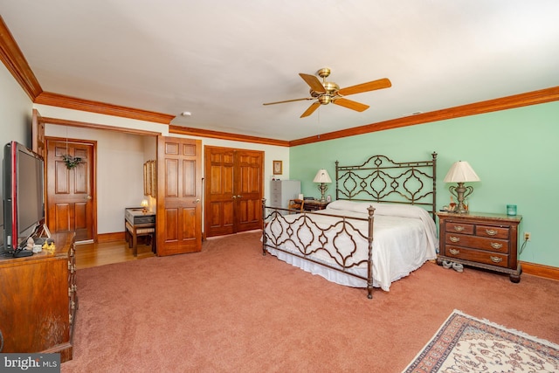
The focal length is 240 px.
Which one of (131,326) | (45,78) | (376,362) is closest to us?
(376,362)

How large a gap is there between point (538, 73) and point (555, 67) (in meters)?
0.14

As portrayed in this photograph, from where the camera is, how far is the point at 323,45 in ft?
6.79

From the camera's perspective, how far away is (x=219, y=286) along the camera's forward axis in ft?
9.68

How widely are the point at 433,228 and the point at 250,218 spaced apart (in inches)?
160

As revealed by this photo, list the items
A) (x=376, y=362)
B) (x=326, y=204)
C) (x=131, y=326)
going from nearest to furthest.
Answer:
(x=376, y=362) → (x=131, y=326) → (x=326, y=204)

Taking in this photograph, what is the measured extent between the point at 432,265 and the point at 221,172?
4.55 m

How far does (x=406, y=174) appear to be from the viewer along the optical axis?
14.6 feet

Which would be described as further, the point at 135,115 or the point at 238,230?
the point at 238,230

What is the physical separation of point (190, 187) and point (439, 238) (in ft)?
13.5

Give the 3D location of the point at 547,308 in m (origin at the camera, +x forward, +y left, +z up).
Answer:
(2.37, -2.62, -1.20)

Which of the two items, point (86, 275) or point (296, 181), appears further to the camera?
point (296, 181)

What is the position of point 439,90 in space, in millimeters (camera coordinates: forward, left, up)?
(3088, -2045, 1226)

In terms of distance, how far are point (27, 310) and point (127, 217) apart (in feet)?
12.0

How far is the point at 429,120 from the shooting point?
13.5ft

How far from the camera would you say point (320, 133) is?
5770 mm

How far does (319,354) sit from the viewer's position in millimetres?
1771

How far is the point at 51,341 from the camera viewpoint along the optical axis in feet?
5.50

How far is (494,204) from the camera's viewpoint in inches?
138

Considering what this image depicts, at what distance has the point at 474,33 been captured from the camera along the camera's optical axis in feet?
6.30

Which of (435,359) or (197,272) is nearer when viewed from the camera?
(435,359)

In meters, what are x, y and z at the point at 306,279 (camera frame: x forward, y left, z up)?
(3.15, -0.35, -1.21)

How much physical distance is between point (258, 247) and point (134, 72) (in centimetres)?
340
